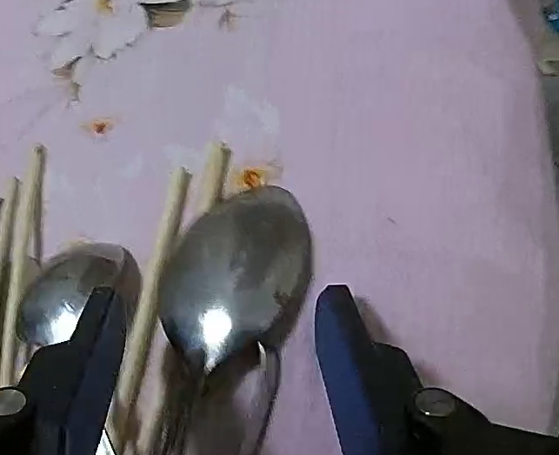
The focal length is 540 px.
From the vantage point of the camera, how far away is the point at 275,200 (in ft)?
0.475

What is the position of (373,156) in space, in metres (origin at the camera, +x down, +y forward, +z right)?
(-0.019, 0.147, 0.026)

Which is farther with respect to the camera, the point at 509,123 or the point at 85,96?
the point at 85,96

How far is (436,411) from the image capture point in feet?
0.268

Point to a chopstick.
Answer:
(159, 257)

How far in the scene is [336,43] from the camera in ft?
0.566

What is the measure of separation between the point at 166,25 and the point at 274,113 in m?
0.081

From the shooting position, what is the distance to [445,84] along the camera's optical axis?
15.2 cm

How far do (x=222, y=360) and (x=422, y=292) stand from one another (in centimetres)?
5.1

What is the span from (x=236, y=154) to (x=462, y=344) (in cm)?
8.7

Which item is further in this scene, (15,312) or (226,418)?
(15,312)

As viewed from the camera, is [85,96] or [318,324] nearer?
[318,324]

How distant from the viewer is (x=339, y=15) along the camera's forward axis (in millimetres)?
179

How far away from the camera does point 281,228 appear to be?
13.7 cm

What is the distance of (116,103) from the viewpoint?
0.644ft

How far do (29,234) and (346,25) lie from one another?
0.136 metres

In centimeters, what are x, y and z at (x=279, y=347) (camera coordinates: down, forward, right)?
(3.0, 13.0, 0.0)

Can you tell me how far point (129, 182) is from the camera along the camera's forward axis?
0.570 feet
